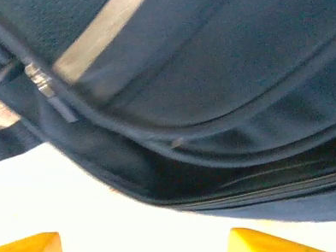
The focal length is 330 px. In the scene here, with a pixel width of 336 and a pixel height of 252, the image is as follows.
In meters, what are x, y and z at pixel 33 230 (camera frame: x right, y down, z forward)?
(-0.099, 0.077, 0.239)

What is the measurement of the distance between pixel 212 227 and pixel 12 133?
156 mm

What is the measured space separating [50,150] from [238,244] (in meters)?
0.18

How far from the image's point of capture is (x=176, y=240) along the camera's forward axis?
0.21 m

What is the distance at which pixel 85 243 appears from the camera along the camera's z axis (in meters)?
0.23

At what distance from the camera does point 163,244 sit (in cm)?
21.5

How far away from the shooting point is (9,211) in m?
0.24

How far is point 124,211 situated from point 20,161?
8.7cm

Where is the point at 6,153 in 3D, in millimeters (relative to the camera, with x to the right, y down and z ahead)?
(-121, 21, 241)

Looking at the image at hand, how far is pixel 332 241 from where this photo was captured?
0.633ft

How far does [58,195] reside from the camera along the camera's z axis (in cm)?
23.2

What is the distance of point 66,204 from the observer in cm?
23.1

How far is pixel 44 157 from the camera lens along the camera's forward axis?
23.4cm

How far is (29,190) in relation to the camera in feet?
0.78

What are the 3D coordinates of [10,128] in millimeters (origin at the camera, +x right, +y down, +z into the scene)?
(-116, 2, 238)
